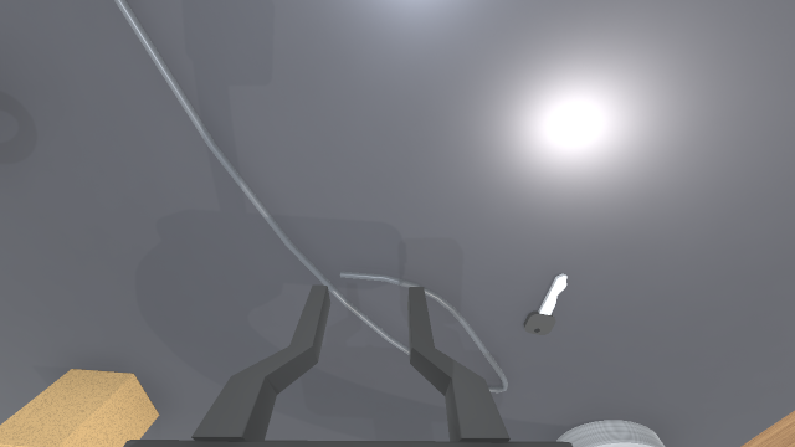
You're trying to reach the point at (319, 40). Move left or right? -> Left
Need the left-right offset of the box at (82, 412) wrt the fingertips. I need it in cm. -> Left 25.1 cm
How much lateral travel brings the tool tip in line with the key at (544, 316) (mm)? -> Right 116 mm
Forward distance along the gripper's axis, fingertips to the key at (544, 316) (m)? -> 0.028 m
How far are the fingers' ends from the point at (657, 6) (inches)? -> 7.1 in
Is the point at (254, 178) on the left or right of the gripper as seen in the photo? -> Left
